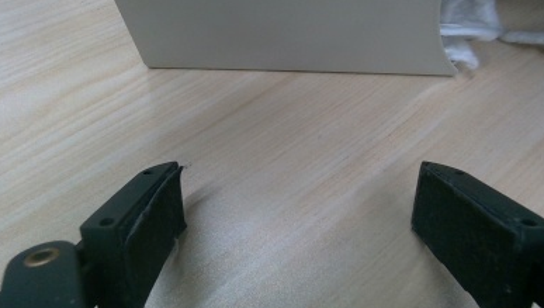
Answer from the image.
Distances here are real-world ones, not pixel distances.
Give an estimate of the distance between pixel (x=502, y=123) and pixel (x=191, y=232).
They're about 13.1 centimeters apart.
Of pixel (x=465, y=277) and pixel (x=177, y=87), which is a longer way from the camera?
Pixel (x=177, y=87) is the more distant one.
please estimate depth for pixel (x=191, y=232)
The depth is 10.2 centimeters.
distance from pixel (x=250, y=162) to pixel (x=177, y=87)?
About 5.0 centimeters.
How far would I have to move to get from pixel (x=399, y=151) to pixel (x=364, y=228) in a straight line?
Looks like 3.6 centimeters.
